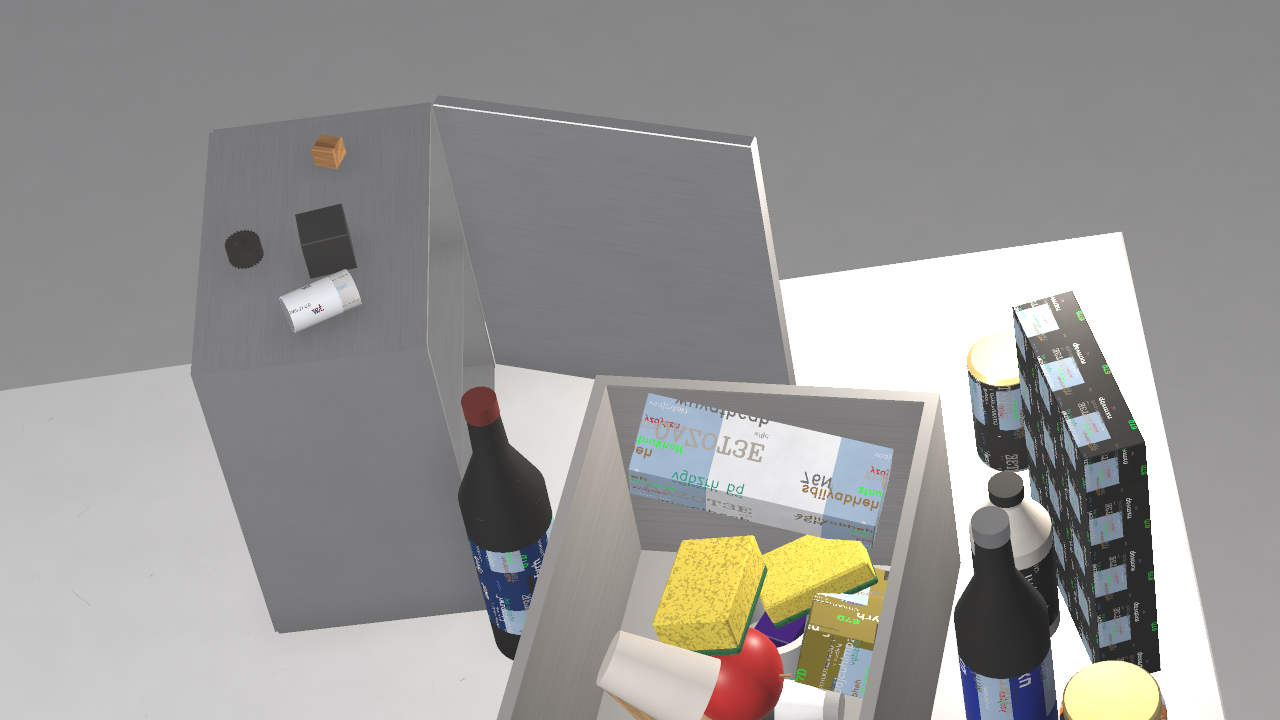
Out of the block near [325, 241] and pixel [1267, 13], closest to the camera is the block near [325, 241].
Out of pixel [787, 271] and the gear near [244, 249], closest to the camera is the gear near [244, 249].
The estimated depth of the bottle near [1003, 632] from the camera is three hundred centimetres.
